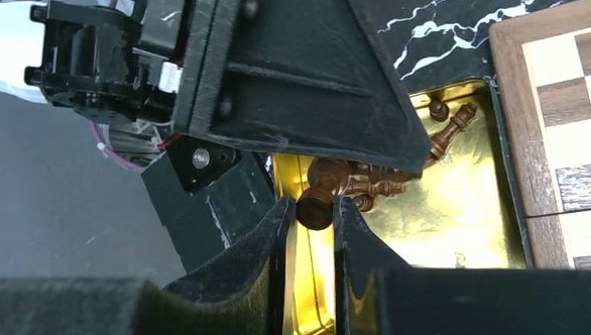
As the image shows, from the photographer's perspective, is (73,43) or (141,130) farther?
(141,130)

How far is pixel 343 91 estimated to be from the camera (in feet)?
0.447

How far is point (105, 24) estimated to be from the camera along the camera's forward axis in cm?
33.7

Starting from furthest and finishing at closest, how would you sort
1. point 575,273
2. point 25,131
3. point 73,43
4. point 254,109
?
1. point 25,131
2. point 73,43
3. point 254,109
4. point 575,273

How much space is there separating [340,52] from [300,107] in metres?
0.021

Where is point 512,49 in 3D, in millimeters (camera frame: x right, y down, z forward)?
(156, -84, 297)

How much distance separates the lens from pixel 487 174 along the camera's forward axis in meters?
0.316

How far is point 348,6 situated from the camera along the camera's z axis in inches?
4.92

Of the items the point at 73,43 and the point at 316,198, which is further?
the point at 73,43

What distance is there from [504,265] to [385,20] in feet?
0.725

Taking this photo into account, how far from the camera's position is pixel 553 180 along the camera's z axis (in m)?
0.277

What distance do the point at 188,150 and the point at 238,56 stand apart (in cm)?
33.2

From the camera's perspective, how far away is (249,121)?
13.9cm

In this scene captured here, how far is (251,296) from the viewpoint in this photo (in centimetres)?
6.8

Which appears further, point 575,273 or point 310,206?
point 310,206

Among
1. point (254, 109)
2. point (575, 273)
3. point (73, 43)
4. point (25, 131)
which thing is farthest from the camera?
point (25, 131)

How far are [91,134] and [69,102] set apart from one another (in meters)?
0.181

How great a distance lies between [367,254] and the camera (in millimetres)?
91

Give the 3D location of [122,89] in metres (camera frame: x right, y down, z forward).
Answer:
(-0.130, -0.060, 0.344)

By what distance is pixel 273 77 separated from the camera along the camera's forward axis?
128 mm

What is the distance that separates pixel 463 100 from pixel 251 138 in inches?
9.63

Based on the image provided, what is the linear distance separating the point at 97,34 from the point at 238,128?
25.3 cm

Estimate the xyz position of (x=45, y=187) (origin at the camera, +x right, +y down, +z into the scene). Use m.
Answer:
(-0.292, 0.022, 0.543)
